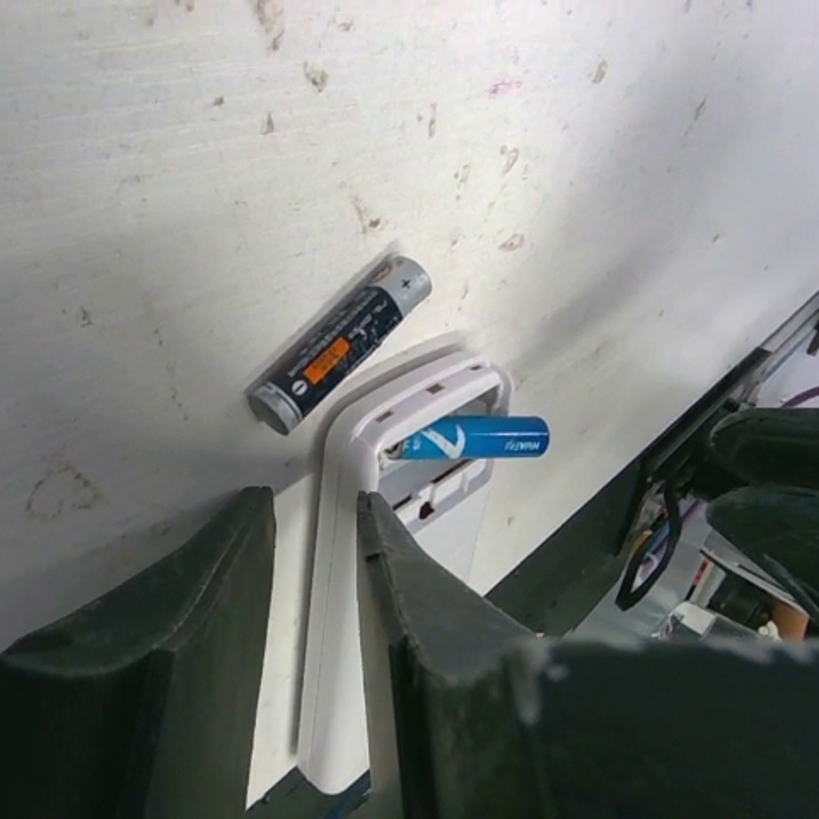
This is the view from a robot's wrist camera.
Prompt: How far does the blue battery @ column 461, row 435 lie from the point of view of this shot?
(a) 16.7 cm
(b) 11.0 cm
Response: (a) 16.7 cm

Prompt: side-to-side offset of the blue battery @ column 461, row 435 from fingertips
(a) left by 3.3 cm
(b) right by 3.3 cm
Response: (b) right by 3.3 cm

